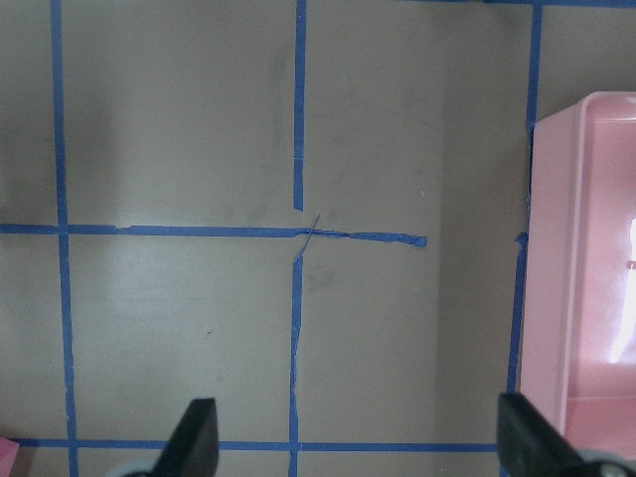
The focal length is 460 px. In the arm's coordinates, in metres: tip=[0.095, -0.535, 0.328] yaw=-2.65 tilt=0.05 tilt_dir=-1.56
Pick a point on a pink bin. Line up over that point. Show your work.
Pink bin: pixel (586, 248)
Going straight down, the gripper lands at: (326, 277)
Error right in the picture: about 0.273 m
Error up in the picture: about 0.023 m
Picture right, in the arm's axes = (cos(yaw), sin(yaw)) = (cos(-2.65), sin(-2.65)) = (-0.882, -0.472)
Picture up, in the arm's axes = (-sin(yaw), cos(yaw)) = (0.472, -0.882)
Move = error right * picture right + error up * picture up = 0.273 * (-0.882, -0.472) + 0.023 * (0.472, -0.882) = (-0.230, -0.149) m
Target = tip + move = (0.095, -0.535) + (-0.230, -0.149) = (-0.135, -0.684) m
Distance to move = sqrt((-0.230)^2 + (-0.149)^2) = 0.274 m
Lined up before the move (within 0.02 m)? 0.274 >= 0.02, so no
